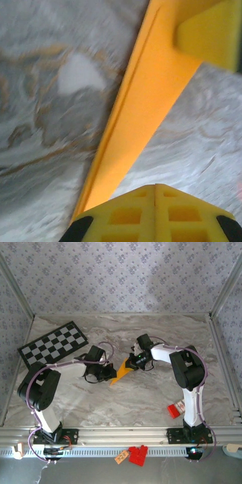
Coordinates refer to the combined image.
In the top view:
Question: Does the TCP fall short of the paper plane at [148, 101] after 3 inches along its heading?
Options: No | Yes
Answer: No

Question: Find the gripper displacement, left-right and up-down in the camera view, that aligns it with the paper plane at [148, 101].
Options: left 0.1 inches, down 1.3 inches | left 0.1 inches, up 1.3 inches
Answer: left 0.1 inches, up 1.3 inches

